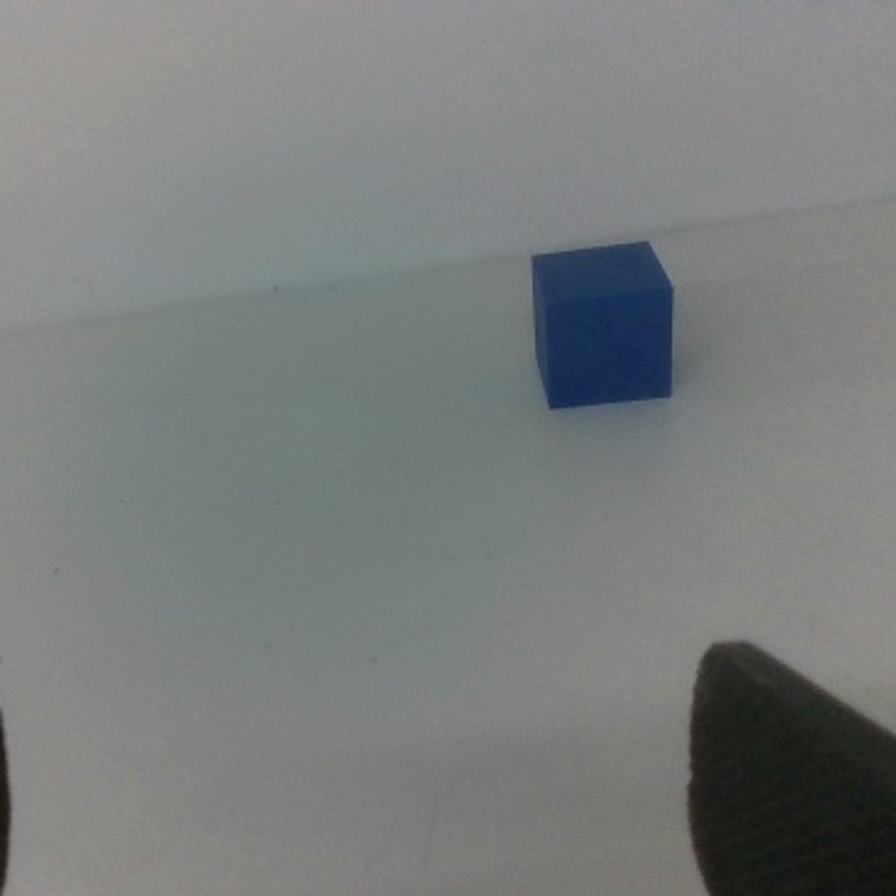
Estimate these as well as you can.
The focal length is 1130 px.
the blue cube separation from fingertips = 355 millimeters
